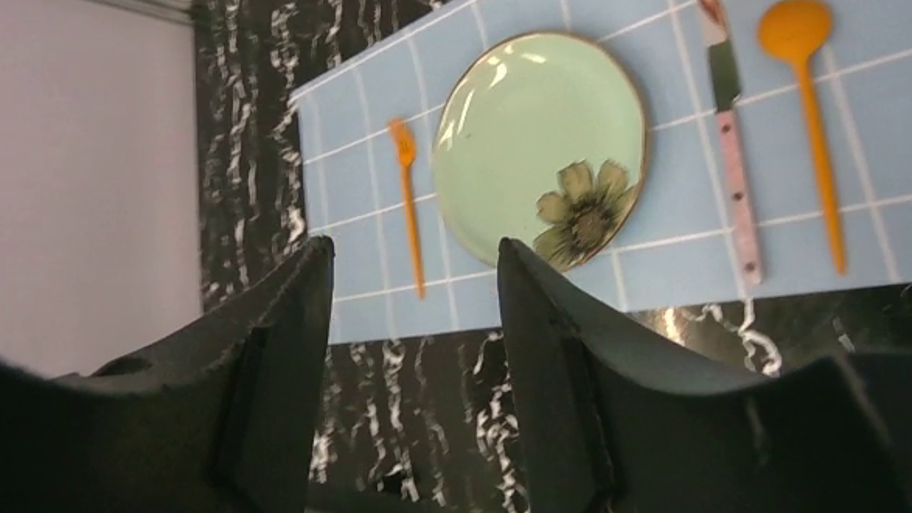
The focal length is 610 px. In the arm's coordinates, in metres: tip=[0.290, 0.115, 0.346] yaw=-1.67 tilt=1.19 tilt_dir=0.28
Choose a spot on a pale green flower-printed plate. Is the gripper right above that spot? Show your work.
Pale green flower-printed plate: pixel (544, 118)
Where the gripper would land: (776, 262)
Error right in the image ~ -0.157 m
Error up in the image ~ 0.121 m
Image right, in the arm's axes = (cos(yaw), sin(yaw)) = (cos(-1.67), sin(-1.67)) = (-0.099, -0.995)
Image up, in the arm's axes = (-sin(yaw), cos(yaw)) = (0.995, -0.099)
Move = error right * image right + error up * image up = -0.157 * (-0.099, -0.995) + 0.121 * (0.995, -0.099) = (0.136, 0.144) m
Goal = tip + move = (0.290, 0.115) + (0.136, 0.144) = (0.426, 0.259) m
Distance to move = sqrt(0.136**2 + 0.144**2) = 0.198 m
Lined up (within 0.02 m)? 0.198 >= 0.02, so no
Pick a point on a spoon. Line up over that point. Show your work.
Spoon: pixel (796, 25)
Where the gripper would land: (776, 262)
Error right in the image ~ 0.028 m
Error up in the image ~ 0.149 m
Image right, in the arm's axes = (cos(yaw), sin(yaw)) = (cos(-1.67), sin(-1.67)) = (-0.099, -0.995)
Image up, in the arm's axes = (-sin(yaw), cos(yaw)) = (0.995, -0.099)
Move = error right * image right + error up * image up = 0.028 * (-0.099, -0.995) + 0.149 * (0.995, -0.099) = (0.145, -0.043) m
Goal = tip + move = (0.290, 0.115) + (0.145, -0.043) = (0.435, 0.072) m
Distance to move = sqrt(0.145**2 + (-0.043)**2) = 0.151 m
Already lined up (within 0.02 m)? 0.151 >= 0.02, so no
